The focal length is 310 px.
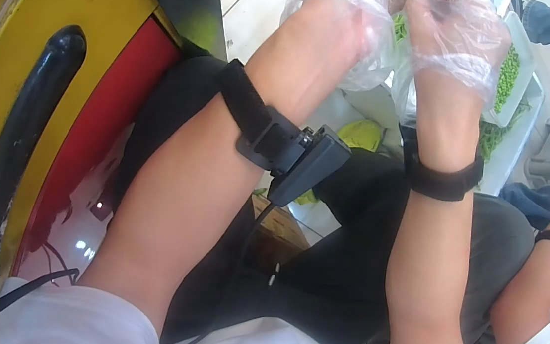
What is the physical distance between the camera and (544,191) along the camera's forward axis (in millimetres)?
613

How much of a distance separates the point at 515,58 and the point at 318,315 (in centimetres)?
87.7

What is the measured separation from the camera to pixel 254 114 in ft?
0.612

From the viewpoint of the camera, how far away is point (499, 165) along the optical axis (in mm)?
734

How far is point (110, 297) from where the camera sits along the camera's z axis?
165 mm

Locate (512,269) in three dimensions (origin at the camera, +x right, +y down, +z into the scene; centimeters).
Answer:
(31.4, 14.6, 30.5)

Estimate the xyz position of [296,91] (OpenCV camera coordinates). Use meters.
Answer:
(0.013, -0.050, 0.185)

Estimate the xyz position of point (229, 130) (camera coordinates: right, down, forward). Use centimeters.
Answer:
(-2.9, -2.6, 18.9)

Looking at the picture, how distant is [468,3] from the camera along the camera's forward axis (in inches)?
5.75

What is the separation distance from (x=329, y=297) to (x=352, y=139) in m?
0.444

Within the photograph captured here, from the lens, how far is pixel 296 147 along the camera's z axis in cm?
21.8

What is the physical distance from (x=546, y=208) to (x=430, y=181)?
69.6 cm

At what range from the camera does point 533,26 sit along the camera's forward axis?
2.113 feet

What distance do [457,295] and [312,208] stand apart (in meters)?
0.603

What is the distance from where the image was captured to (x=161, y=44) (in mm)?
212

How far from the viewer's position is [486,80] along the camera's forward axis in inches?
6.26
